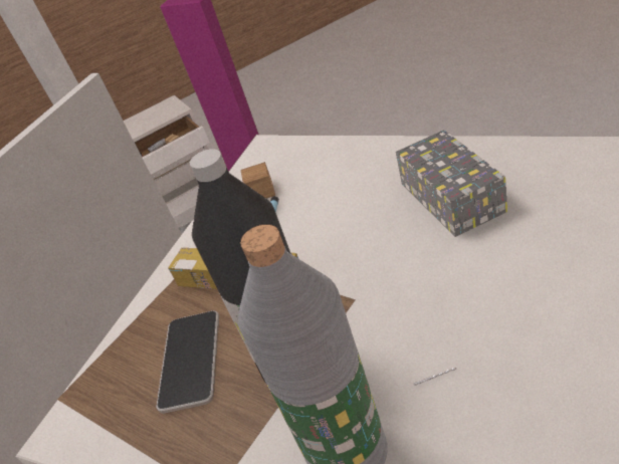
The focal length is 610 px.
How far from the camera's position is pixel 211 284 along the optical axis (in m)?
0.899

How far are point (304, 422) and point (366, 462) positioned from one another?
10.1 cm

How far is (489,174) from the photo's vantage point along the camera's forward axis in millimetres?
840

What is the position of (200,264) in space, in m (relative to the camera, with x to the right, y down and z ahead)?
(-0.158, 0.047, 0.890)

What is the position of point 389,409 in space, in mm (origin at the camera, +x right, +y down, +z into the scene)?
(89, 197, 680)

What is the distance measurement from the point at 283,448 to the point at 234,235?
258mm

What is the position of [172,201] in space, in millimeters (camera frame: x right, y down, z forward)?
(-499, -111, 2236)

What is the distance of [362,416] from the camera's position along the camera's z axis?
566 mm

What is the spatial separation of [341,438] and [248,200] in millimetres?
239

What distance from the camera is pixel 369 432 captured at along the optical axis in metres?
0.587

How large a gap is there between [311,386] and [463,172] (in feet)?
1.514

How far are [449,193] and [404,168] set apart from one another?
0.120 m

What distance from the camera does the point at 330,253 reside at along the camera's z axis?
2.951 feet

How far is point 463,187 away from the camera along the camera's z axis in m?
0.834

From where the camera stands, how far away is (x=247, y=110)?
202.3cm

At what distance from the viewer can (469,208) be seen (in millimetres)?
838

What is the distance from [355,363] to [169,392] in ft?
1.074

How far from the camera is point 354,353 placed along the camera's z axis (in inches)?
21.05
